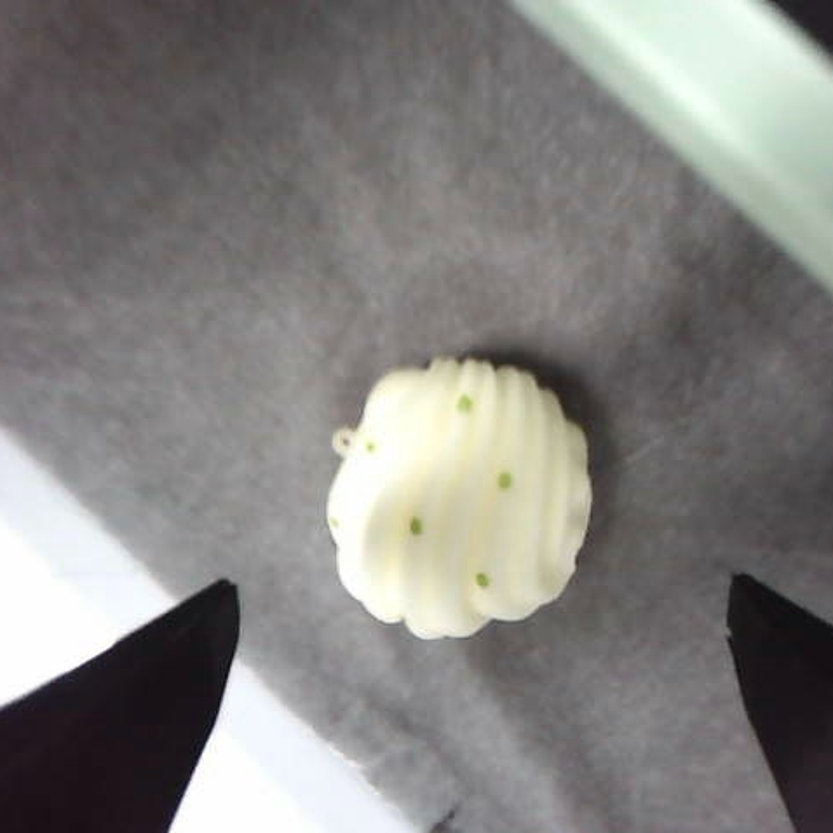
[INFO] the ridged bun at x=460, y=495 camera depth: 15 cm
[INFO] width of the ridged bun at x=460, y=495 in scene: 5 cm
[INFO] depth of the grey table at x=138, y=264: 18 cm
